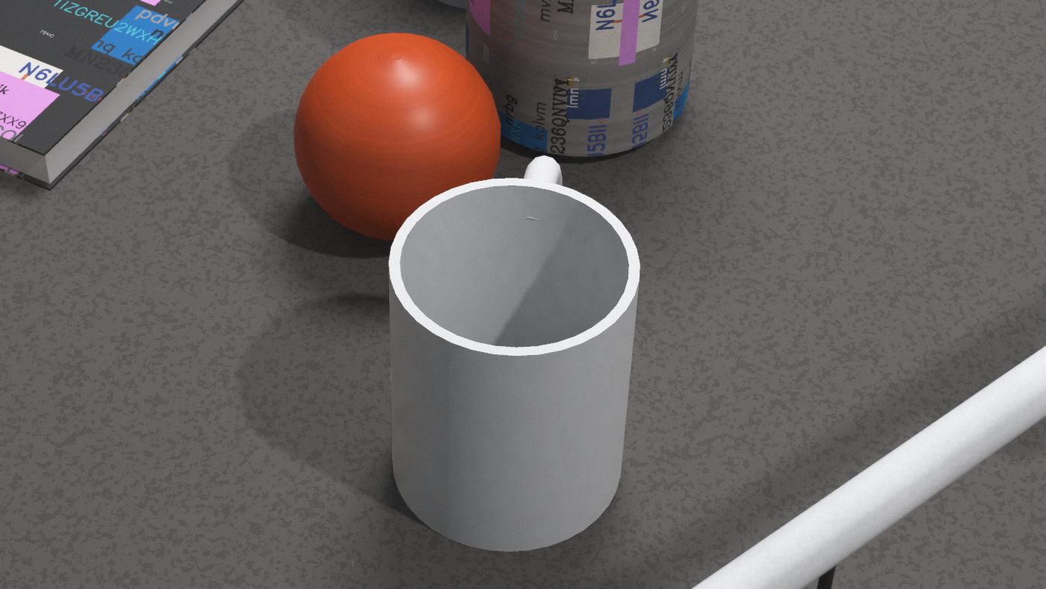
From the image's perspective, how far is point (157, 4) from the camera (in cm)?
78.7

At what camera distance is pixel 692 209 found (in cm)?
74.5

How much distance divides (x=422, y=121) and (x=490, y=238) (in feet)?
0.196

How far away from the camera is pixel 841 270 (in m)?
0.727

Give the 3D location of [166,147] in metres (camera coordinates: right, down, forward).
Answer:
(-0.122, -0.050, 0.759)

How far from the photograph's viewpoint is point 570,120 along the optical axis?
742mm

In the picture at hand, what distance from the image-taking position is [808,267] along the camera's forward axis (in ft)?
2.388

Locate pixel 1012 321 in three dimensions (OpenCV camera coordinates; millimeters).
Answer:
(157, 9, 713)

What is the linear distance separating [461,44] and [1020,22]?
20.7cm

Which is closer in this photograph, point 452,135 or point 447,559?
point 447,559

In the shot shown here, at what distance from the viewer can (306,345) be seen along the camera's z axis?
697 mm

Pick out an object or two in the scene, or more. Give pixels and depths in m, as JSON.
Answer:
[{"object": "mug", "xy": [511, 409], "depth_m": 0.598}]

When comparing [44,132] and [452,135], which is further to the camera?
[44,132]

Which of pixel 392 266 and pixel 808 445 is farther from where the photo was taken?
pixel 808 445

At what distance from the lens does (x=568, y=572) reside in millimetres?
638

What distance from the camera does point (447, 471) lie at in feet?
2.047

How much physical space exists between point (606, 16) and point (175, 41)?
167mm

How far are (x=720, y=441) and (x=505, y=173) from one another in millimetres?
135
